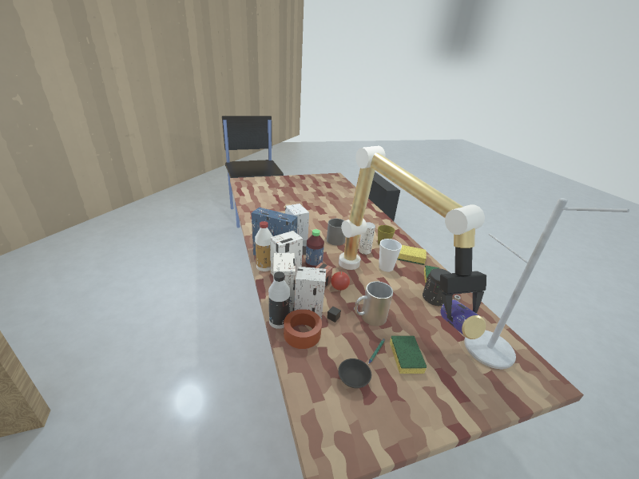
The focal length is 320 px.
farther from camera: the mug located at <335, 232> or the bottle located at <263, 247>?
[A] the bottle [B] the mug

B

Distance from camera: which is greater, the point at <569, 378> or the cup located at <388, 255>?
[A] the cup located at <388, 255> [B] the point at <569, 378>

B

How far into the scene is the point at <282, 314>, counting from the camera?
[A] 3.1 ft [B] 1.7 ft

A

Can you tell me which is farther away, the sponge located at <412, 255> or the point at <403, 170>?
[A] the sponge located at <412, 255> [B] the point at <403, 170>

A

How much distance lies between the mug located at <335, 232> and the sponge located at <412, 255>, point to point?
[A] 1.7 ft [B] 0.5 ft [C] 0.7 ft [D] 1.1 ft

D

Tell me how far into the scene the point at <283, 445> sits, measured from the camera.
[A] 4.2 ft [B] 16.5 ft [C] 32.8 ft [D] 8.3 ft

A

